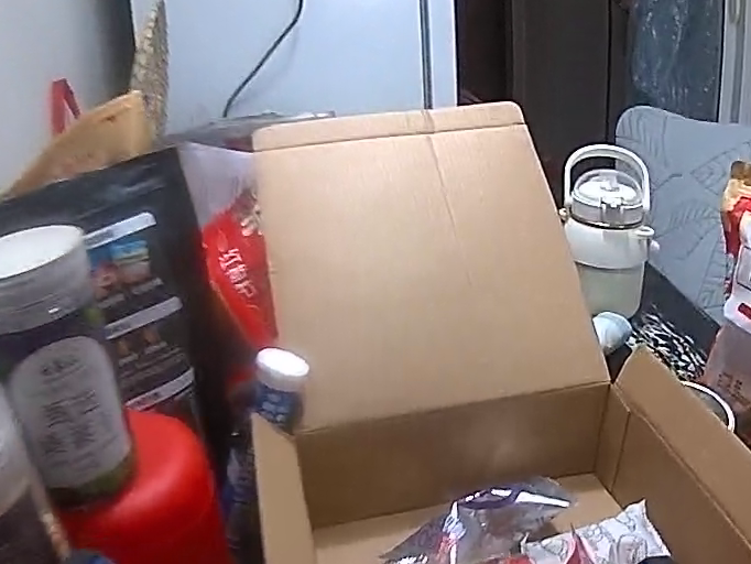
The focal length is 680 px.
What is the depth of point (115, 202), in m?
0.366
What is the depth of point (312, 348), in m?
0.459
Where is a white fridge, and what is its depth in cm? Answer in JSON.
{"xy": [325, 32], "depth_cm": 95.9}
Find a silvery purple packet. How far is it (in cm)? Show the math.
Position in the image: (479, 522)
Opposite edges: (382, 560), (569, 498)
Size in pixels = sqrt((569 - 382)**2 + (560 - 498)**2) = 197 px
Real size ~ 13.2 cm
Depth = focal length * real size / size in pixels = 680 * 13.2 / 197 = 45.6 cm
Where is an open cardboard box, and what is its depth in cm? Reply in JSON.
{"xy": [435, 329], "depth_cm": 47.2}
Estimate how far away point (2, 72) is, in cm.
62.0
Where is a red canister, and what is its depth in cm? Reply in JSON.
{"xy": [149, 528], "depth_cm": 29.8}
